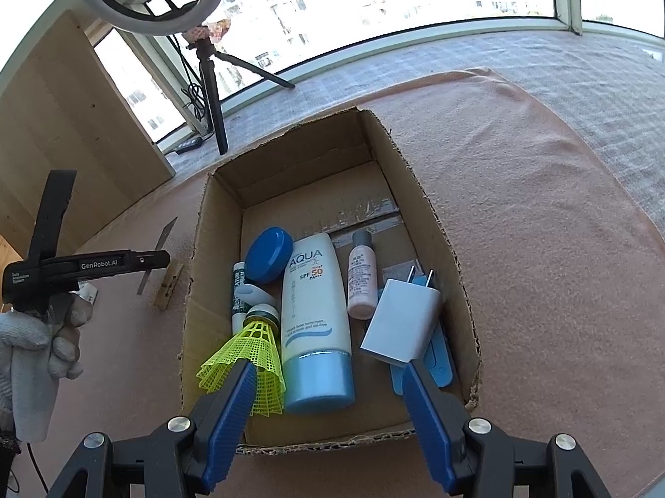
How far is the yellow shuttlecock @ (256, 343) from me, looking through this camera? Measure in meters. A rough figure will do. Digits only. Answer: 0.19
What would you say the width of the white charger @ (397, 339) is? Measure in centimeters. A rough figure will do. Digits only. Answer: 4
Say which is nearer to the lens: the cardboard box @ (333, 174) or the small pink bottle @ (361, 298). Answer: small pink bottle
